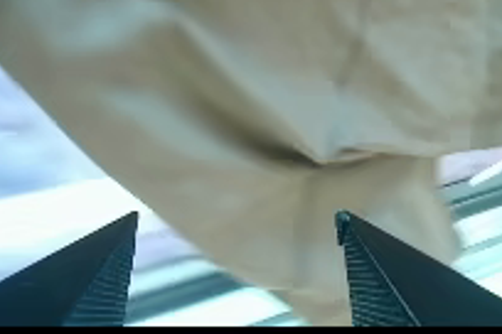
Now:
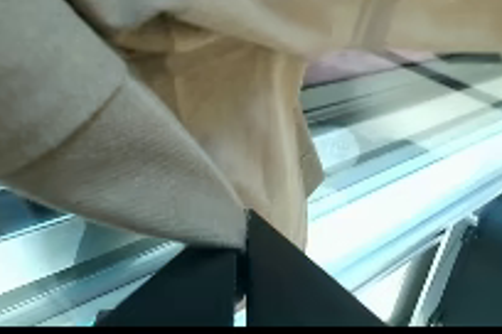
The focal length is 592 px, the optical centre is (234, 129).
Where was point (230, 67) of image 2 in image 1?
[391, 172]
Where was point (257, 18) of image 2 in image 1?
[402, 143]
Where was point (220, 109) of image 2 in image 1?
[388, 197]
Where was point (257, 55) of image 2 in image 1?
[408, 164]
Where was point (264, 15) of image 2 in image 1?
[407, 141]
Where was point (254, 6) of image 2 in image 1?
[400, 136]
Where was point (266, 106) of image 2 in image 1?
[418, 194]
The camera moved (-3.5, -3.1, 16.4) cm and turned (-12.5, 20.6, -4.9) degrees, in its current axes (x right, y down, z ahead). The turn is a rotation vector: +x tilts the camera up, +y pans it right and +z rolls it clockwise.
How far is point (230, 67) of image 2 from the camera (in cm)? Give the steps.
Match in image 1: (391, 172)
Lens distortion: small
Corrected for the turn = (391, 172) rotated by (12.5, -20.6, 4.9) degrees = (176, 45)
Disparity in x = 176 - 230 = -54 px
Pixels from centre = 176 - 234 = -58 px
Depth = (focal length * move right - pixels from centre * move ahead) / disparity = (592 * (-3.5) - (-58) * 16.4) / (-54) = (-2072 - (-951.2)) / (-54) = -1120.8 / (-54) = 20.8 cm
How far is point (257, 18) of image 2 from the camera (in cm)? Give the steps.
Match in image 1: (402, 143)
Lens distortion: small
Corrected for the turn = (402, 143) rotated by (12.5, -20.6, 4.9) degrees = (189, 18)
Disparity in x = 189 - 257 = -68 px
Pixels from centre = 189 - 234 = -45 px
Depth = (focal length * move right - pixels from centre * move ahead) / disparity = (592 * (-3.5) - (-45) * 16.4) / (-68) = (-2072 - (-738)) / (-68) = -1334 / (-68) = 19.6 cm
